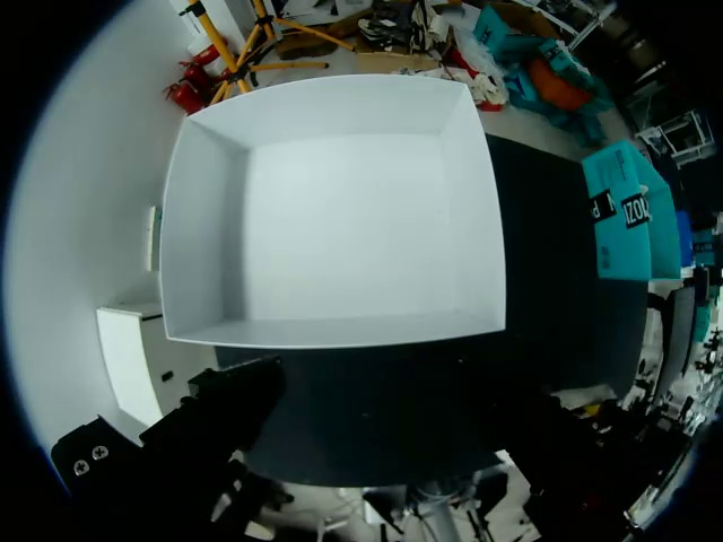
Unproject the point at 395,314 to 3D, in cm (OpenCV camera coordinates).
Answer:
(4.2, 5.5, 34.7)

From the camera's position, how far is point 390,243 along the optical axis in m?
0.34

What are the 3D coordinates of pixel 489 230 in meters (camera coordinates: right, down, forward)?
(0.128, -0.048, 0.225)

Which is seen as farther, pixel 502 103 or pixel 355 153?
pixel 502 103

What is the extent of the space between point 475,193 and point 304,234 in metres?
0.24

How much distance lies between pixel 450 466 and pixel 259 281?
505mm

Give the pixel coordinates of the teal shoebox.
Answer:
(627, 220)

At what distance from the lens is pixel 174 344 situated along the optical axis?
62.7cm

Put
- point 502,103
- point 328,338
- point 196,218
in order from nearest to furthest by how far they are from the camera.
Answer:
1. point 328,338
2. point 196,218
3. point 502,103

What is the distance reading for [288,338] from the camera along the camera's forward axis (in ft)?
0.77

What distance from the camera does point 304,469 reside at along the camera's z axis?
0.35 m

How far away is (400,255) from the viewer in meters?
0.34

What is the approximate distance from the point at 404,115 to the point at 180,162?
1.056 feet

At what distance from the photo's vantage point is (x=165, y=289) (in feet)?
0.68

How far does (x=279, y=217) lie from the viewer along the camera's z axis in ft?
1.12

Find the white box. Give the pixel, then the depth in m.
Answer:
(329, 215), 0.343 m

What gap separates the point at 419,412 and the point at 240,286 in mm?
360

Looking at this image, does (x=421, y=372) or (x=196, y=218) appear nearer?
(x=196, y=218)

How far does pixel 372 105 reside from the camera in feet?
0.86
